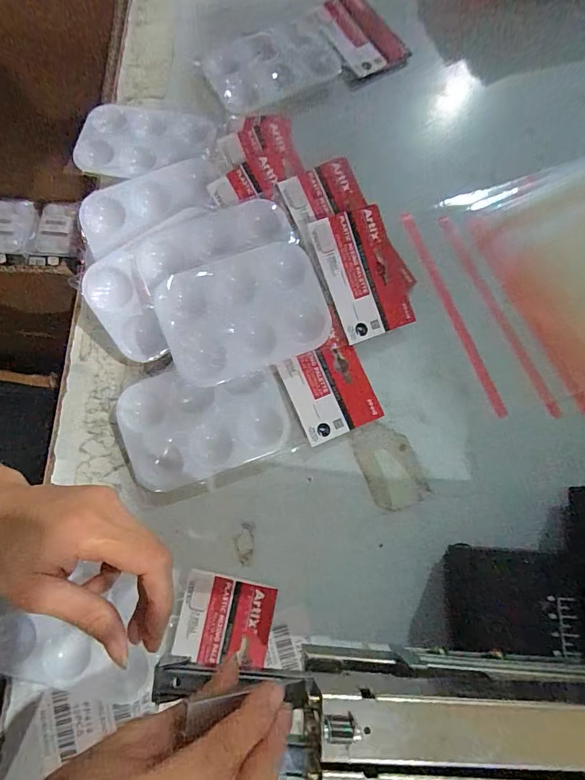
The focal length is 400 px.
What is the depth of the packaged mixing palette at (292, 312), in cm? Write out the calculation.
Edge pixels: (166, 341), (395, 265)
Physical span: about 18.9 cm
Apparent span = sqrt((395 - 166)^2 + (341 - 265)^2) = 241 px
Depth = focal length * physical span / apparent span = 400 * 18.9 / 241 = 31.4 cm
